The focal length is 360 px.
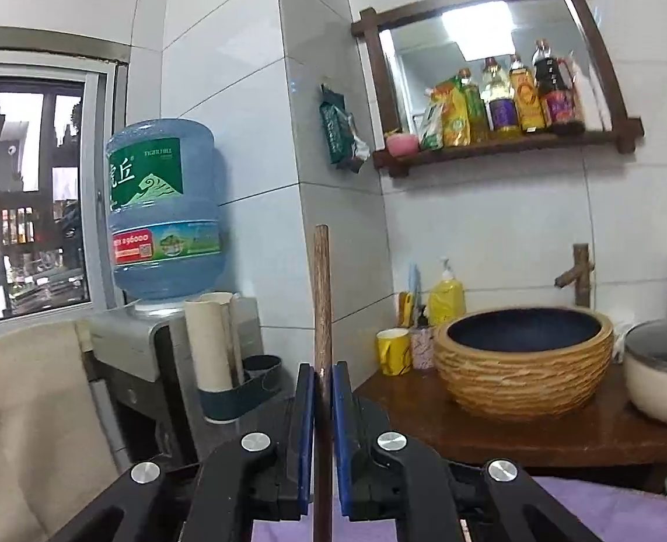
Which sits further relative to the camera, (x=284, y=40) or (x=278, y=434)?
(x=284, y=40)

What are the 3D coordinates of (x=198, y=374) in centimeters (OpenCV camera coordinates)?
(-24.6, 18.8, 60.1)

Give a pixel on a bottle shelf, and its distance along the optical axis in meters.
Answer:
(500, 145), 0.780 meters

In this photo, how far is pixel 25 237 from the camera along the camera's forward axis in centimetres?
68.0

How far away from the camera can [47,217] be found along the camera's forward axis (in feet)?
2.419

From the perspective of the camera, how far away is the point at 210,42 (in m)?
0.798

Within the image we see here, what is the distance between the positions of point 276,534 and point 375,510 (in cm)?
39.1

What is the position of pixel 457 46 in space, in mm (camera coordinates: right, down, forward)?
(366, -658, 855)

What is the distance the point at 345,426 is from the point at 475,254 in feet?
3.035

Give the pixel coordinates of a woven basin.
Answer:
(524, 361)

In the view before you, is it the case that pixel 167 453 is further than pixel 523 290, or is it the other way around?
pixel 523 290

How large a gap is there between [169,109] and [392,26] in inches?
28.85

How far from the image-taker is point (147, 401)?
2.020ft

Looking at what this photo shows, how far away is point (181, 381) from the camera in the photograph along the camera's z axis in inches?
23.85

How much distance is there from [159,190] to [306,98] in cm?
37.6

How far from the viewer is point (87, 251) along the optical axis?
77.6cm

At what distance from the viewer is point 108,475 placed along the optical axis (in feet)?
2.304

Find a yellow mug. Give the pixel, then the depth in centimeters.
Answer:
(394,352), 88.5 centimeters

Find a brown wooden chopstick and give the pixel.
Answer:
(321, 297)

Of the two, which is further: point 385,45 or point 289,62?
point 385,45

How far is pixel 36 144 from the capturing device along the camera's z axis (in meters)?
0.682
